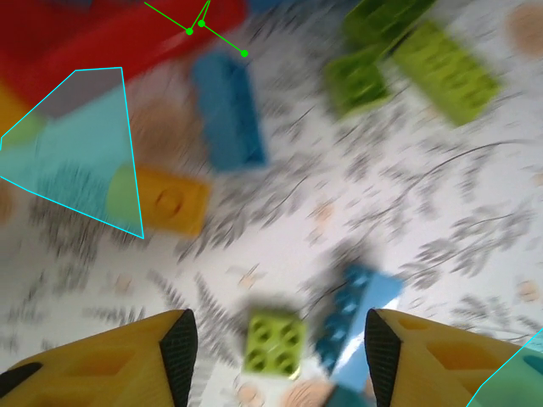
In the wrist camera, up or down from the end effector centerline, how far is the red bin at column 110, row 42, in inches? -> up by 2.9 in
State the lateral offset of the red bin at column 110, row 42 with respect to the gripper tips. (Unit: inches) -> left by 3.2 in
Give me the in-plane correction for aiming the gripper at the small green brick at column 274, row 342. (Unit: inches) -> left by 0.1 in, down by 3.0 in
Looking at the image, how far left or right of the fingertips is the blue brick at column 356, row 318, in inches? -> right by 1.6 in
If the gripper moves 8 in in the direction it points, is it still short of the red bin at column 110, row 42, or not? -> nope
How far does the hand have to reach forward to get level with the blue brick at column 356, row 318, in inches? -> approx. 2.4 in
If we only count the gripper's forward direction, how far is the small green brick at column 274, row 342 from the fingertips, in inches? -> approx. 2.4 in
